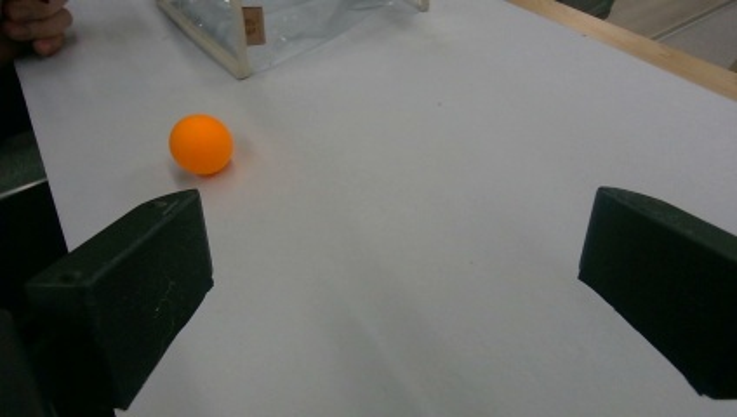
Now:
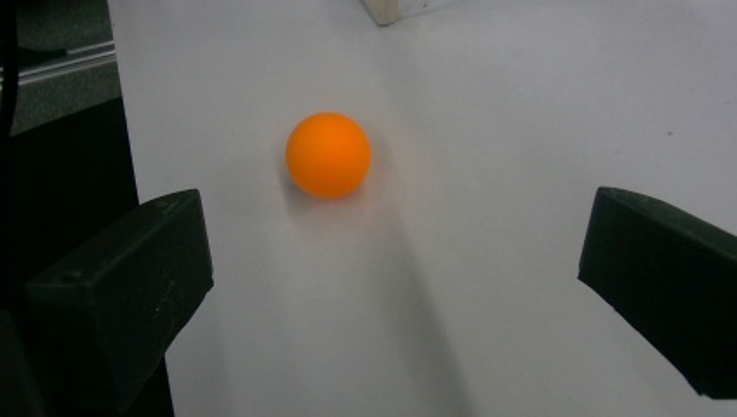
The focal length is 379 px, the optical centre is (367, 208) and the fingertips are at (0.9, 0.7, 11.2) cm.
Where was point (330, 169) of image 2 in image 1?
[202, 146]
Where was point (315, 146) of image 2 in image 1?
[189, 134]
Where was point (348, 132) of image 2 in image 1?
[214, 126]
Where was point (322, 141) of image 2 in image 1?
[194, 130]
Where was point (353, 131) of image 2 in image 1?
[217, 124]
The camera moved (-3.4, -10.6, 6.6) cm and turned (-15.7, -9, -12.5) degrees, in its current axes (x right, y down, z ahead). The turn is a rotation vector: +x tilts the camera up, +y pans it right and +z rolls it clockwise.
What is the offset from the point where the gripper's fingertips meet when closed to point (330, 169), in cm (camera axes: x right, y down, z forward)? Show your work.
Match in image 1: (202, 146)
Lens distortion: small
Without the rotation = (202, 146) rotated by (15.7, 9, 12.5) degrees = (286, 8)
Shift in y = 8 − 169 = -161 px
Pixels from centre = 8 − 208 = -200 px
Depth = (focal length × move down − pixels from centre × move ahead) ÷ shift = (379 × (-10.6) − (-200) × 6.6) ÷ (-161) = (-4017.4 − (-1320)) ÷ (-161) = -2697.4 ÷ (-161) = 16.8 cm
Right of the camera = (x − centre x) × depth ÷ focal length = (330 − 367) × 16.8 ÷ 379 = -1.6 cm
Down from the camera = (y − centre y) × depth ÷ focal length = (169 − 208) × 16.8 ÷ 379 = -1.7 cm
Offset = (right, down, depth) − fingertips = (-1.6, -1.7, 16.8) − (0.9, 0.7, 11.2) = (-2.5, -2.4, 5.6) cm
Is that point where the fingertips would close? no
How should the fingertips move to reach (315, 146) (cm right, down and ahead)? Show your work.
Match in image 1: (189, 134)
Lens distortion: small
Without the rotation = (189, 134) rotated by (15.7, 9, 12.5) degrees = (274, -8)
Shift in y = -8 − 146 = -154 px
Pixels from centre = -8 − 208 = -216 px
Depth = (focal length × move down − pixels from centre × move ahead) ÷ shift = (379 × (-10.6) − (-216) × 6.6) ÷ (-154) = (-4017.4 − (-1425.6)) ÷ (-154) = -2591.8 ÷ (-154) = 16.8 cm
Right of the camera = (x − centre x) × depth ÷ focal length = (315 − 367) × 16.8 ÷ 379 = -2.3 cm
Down from the camera = (y − centre y) × depth ÷ focal length = (146 − 208) × 16.8 ÷ 379 = -2.7 cm
Offset = (right, down, depth) − fingertips = (-2.3, -2.7, 16.8) − (0.9, 0.7, 11.2) = (-3.2, -3.4, 5.6) cm
Is that point where the fingertips would close? no
